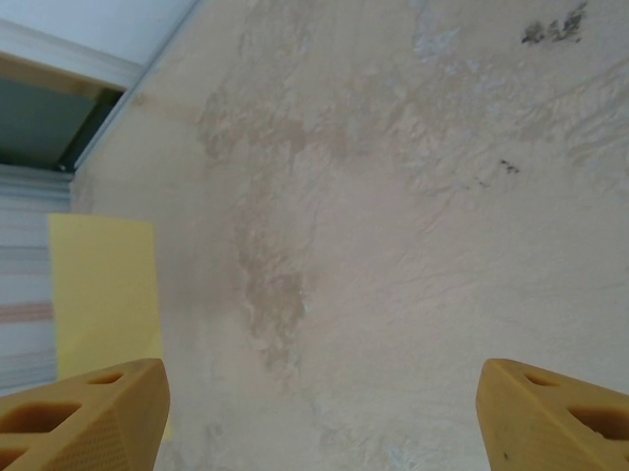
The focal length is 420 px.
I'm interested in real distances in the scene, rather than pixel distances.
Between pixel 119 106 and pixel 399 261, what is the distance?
1.824 ft

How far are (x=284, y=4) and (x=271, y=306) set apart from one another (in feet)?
0.880

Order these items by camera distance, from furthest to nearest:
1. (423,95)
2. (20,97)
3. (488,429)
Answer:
(20,97) > (423,95) > (488,429)

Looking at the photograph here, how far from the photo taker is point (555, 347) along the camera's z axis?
0.689 feet

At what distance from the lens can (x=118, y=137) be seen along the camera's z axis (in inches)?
25.25

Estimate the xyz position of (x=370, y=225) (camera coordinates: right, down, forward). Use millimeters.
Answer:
(39, -7, 295)

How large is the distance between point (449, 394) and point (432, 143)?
153mm

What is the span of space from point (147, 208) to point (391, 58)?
0.391m

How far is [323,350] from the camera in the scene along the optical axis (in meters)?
0.322

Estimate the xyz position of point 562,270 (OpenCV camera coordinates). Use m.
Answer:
(0.124, 0.017, 0.209)

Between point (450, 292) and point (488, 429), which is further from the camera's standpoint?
point (450, 292)

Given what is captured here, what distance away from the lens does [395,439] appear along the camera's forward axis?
0.899ft

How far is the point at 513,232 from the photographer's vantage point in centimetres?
22.7

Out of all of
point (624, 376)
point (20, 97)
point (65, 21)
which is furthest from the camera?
point (20, 97)

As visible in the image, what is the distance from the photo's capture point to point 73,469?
2.47 inches

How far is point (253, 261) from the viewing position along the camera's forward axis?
388 millimetres

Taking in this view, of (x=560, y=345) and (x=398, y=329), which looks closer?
(x=560, y=345)

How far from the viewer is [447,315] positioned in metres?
0.252

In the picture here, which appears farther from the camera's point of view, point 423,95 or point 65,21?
point 65,21

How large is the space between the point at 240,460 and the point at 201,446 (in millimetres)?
67

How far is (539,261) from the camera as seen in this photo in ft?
0.712

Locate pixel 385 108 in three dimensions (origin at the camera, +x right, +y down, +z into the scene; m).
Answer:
(0.049, -0.088, 0.290)

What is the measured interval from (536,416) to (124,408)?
72 millimetres
